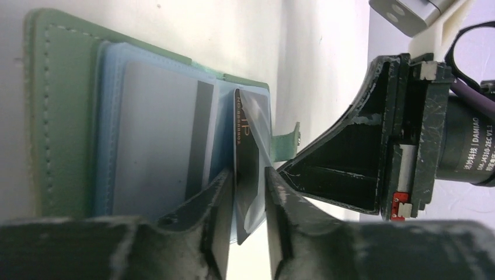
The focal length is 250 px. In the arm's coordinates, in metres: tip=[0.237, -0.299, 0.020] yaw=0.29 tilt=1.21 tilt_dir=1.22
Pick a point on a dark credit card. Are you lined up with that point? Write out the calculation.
Dark credit card: pixel (245, 146)
Going straight down, the gripper lands at: (248, 172)
Offset right in the image: about -0.005 m
Offset up in the image: about 0.016 m
Image right, in the arm's axes = (cos(yaw), sin(yaw)) = (cos(0.29), sin(0.29)) = (0.958, 0.286)
Image up, in the arm's axes = (-sin(yaw), cos(yaw)) = (-0.286, 0.958)
Move = offset right * image right + offset up * image up = -0.005 * (0.958, 0.286) + 0.016 * (-0.286, 0.958) = (-0.009, 0.014) m
Target = tip + move = (0.237, -0.299) + (-0.009, 0.014) = (0.228, -0.285) m
Length of the move = sqrt((-0.009)^2 + 0.014^2) = 0.017 m
Lined up (within 0.02 m)? 0.017 < 0.02, so yes
